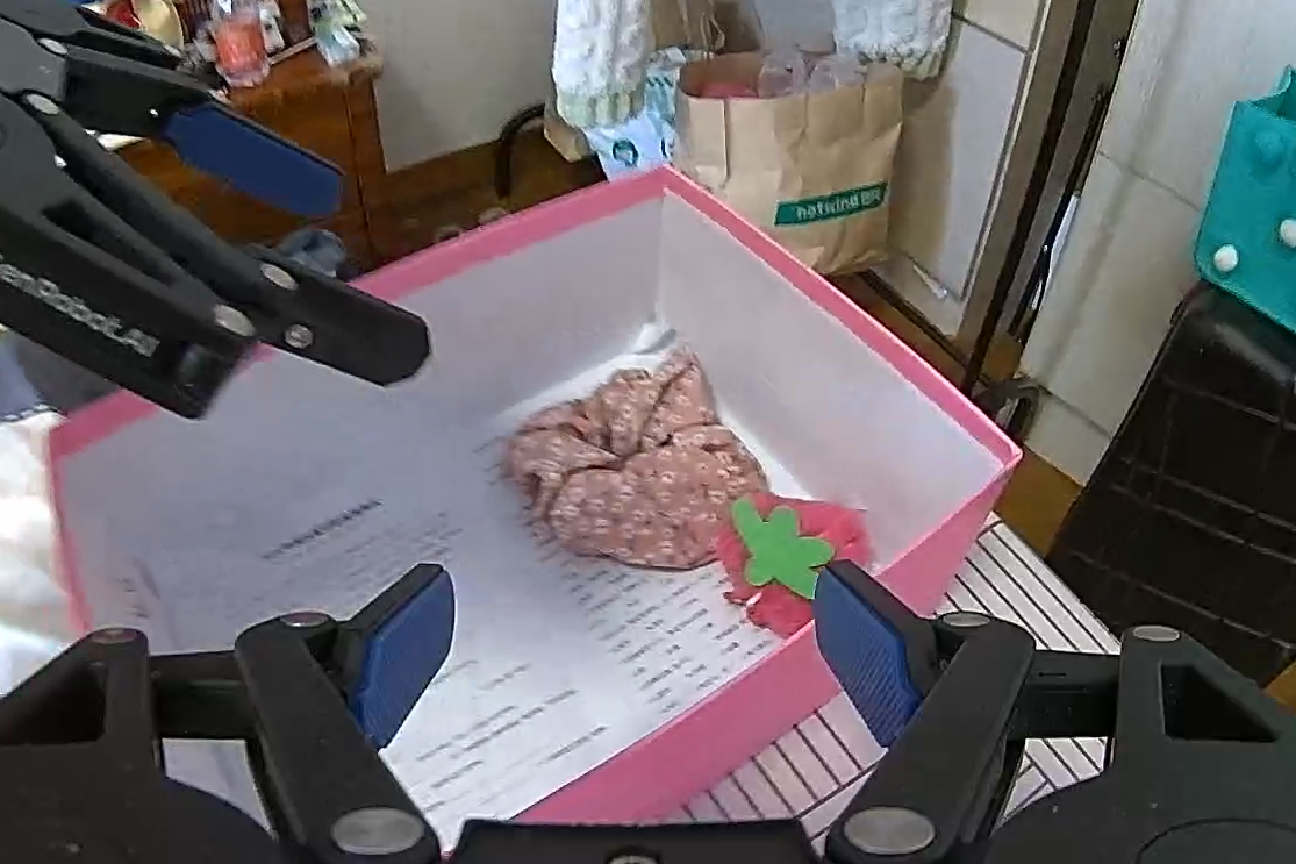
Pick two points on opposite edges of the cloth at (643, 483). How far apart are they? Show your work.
True size: about 9.0 cm
Edge pixels: (593, 394), (690, 567)
Apparent size = sqrt((690 - 593)^2 + (567 - 394)^2) = 198 px
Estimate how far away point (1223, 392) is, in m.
0.713
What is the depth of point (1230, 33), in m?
0.722
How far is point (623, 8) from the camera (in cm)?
95.1
